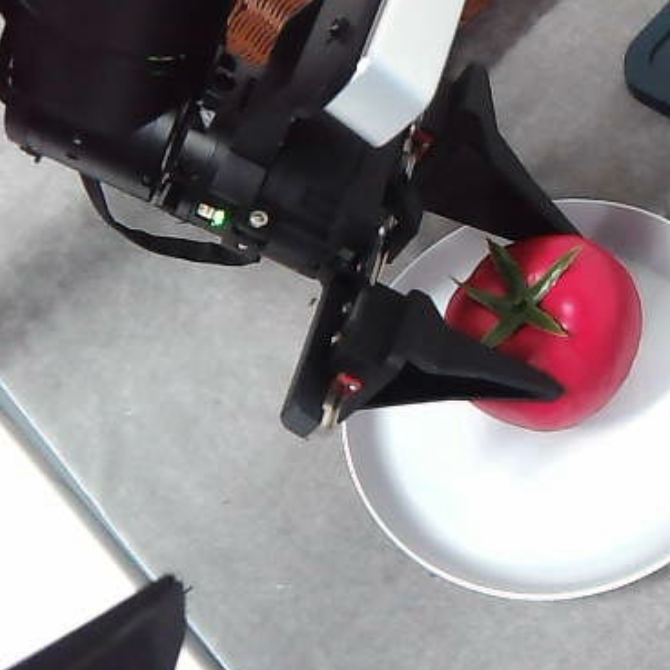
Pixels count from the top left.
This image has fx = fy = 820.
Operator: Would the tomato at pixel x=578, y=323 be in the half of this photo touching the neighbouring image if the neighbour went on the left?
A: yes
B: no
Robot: B
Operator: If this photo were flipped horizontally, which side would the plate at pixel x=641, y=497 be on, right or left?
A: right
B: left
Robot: B
